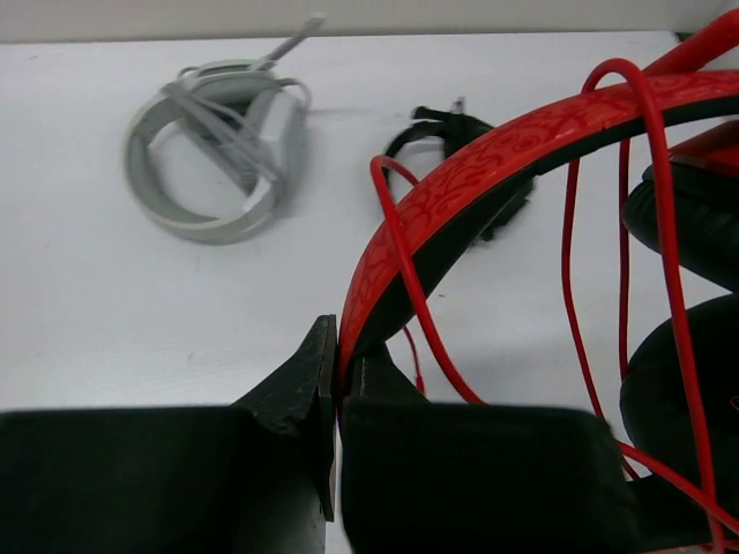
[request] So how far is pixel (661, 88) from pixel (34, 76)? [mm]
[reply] 672
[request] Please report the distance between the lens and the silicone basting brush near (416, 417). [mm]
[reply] silicone basting brush not visible
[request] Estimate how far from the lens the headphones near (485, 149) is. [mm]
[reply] 105
